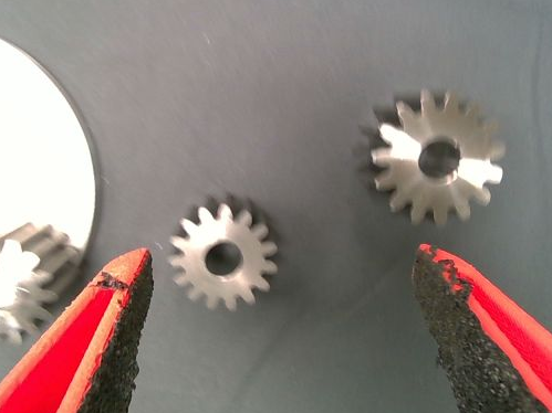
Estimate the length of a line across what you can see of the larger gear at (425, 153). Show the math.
True span ≈ 4.7 cm
Opposite edges: (380, 127), (487, 189)
Span in pixels = sqrt((487 - 380)^2 + (189 - 127)^2) = 124 px
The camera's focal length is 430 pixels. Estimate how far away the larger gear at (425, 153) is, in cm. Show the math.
Distance from the camera = focal length * true span / span in pixels = 430 * 4.7 / 124 = 16.3 cm
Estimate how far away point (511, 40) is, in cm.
17.4
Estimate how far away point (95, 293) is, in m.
0.075
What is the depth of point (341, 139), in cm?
17.7
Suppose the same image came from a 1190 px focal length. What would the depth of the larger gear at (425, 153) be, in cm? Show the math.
Distance from the camera = focal length * true span / span in pixels = 1190 * 4.7 / 124 = 45.1 cm
